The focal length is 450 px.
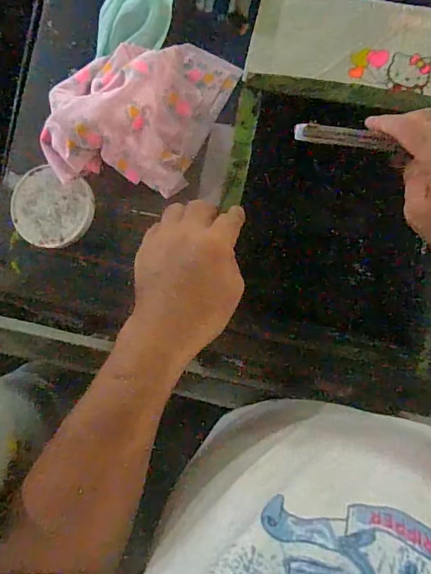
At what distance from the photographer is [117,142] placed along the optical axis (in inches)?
18.32

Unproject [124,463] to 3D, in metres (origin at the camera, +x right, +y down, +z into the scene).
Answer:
(-0.073, 0.136, 0.363)

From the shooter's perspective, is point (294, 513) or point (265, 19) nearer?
point (294, 513)

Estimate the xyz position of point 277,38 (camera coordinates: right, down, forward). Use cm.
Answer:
(6.8, -28.1, 47.7)

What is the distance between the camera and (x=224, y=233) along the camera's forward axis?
0.372 metres

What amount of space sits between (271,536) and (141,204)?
33.5 cm

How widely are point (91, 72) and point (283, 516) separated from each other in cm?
45.2

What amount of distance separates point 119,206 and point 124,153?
61 millimetres

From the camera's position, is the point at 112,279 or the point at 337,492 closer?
the point at 337,492

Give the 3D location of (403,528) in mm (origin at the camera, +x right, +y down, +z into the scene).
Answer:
(117, 150, 308)

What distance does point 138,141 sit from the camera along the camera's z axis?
47.2 centimetres

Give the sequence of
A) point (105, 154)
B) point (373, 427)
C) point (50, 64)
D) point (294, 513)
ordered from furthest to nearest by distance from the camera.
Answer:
1. point (50, 64)
2. point (105, 154)
3. point (373, 427)
4. point (294, 513)

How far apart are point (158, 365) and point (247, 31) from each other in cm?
37.1

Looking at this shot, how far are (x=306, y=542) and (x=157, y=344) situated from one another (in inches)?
6.39

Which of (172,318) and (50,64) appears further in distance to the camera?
(50,64)

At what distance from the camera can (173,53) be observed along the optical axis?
1.548 feet

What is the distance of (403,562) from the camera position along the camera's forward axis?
0.292 meters

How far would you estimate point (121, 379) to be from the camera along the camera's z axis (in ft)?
1.213

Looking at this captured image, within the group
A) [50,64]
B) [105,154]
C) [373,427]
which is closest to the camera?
[373,427]

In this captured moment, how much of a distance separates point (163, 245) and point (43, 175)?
0.671ft

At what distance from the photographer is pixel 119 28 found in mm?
464

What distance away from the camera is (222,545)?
294mm

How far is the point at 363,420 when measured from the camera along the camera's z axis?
0.414 m
